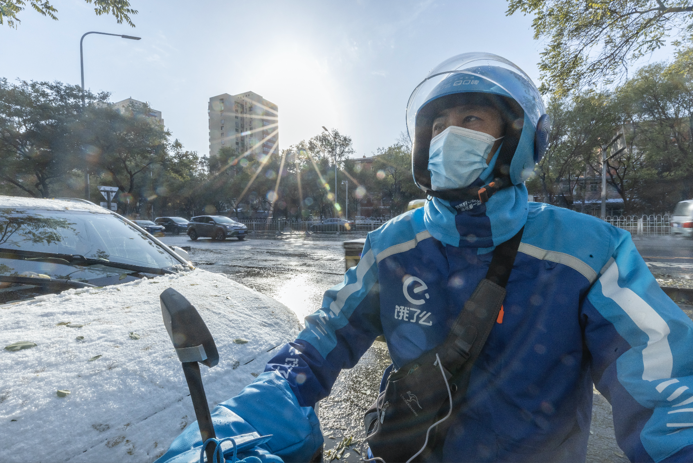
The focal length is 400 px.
The white face mask is roughly 150 millimeters across.
The blue motorcycle helmet is roughly 306 millimeters across.
The vector from the white face mask at pixel (x=458, y=157) to the blue motorcycle helmet at pixel (x=480, y=91) has a length of 154 millimeters.
